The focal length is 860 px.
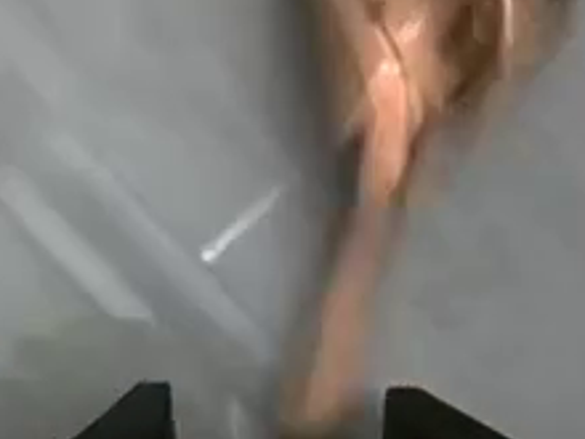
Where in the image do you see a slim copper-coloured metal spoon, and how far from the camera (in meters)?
(384, 129), 0.115 meters

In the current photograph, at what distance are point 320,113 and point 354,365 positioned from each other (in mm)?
34

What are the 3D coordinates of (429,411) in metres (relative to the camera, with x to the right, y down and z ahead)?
(0.015, 0.022, 0.098)

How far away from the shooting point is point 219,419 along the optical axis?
0.106 metres

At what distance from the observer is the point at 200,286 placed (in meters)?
0.109

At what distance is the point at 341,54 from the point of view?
0.117 metres

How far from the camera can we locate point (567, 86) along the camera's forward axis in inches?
4.96

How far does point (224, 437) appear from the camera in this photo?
10.5cm

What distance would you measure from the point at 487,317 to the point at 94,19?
0.065 metres

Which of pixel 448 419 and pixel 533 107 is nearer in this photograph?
pixel 448 419

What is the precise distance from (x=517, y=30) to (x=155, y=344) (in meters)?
0.066

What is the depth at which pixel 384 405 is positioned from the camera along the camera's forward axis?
4.34 inches

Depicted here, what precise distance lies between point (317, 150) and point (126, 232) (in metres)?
0.028

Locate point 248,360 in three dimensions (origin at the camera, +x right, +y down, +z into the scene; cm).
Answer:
(-0.6, 1.8, 10.8)

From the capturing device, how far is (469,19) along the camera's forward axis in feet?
0.394

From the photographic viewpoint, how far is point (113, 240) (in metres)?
0.108

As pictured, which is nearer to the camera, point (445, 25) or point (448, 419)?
point (448, 419)

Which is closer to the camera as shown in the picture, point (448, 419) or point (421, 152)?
point (448, 419)
